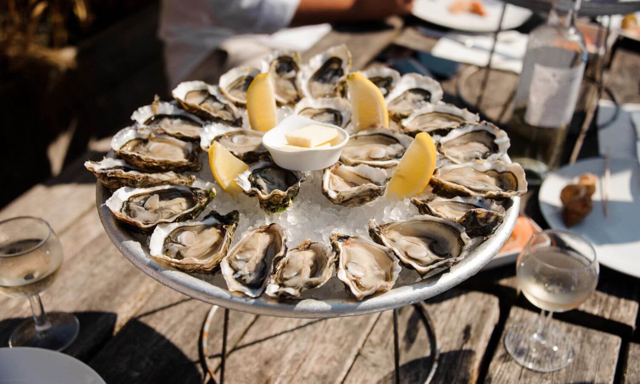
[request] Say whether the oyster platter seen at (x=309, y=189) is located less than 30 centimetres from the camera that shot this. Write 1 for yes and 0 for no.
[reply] 0
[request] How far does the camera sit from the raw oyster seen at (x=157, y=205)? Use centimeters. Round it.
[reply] 70 centimetres
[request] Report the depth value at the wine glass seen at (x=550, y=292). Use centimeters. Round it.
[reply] 78 centimetres
